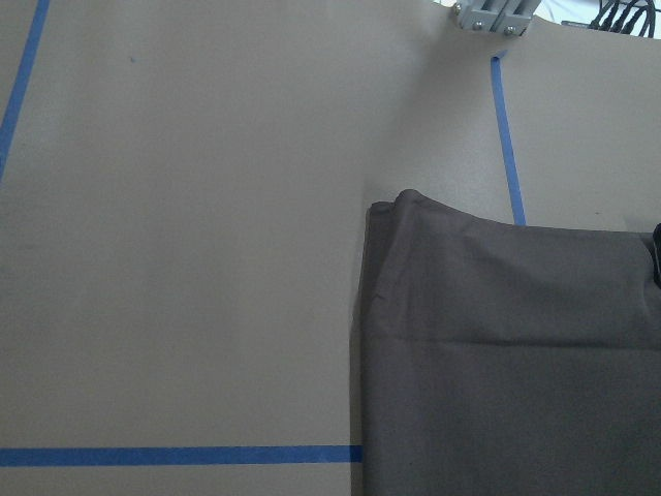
Tell me the distance from the viewpoint to the spot at (133, 151). I need it in centimeters. Format: JSON Answer: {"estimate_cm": 36.1}
Looking at this photo, would you say the spot at (226, 279) is nearer to the camera than the spot at (429, 184)? Format: JSON Answer: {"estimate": true}
Tell me how far into the scene the spot at (547, 290) sits, measured from the camera. I need it in centimeters. Format: JSON Answer: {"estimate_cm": 37.3}
The spot at (642, 440) or the spot at (108, 421): which one is nearer the camera? Format: JSON Answer: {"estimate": "spot at (108, 421)"}
Give me the depth of the spot at (72, 275). I need it in centimeters. Format: JSON Answer: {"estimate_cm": 32.1}
Estimate the true distance between the spot at (72, 275) and the spot at (429, 184). I need it in centimeters. Format: JSON Answer: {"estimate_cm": 27.2}
Estimate the real-world distance between the spot at (133, 151) and the spot at (547, 290). I need it in centimeters. Format: JSON Answer: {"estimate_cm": 33.4}
Estimate the distance that separates the spot at (108, 421) and the spot at (642, 440). I need it in centimeters. Format: JSON Answer: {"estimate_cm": 36.2}
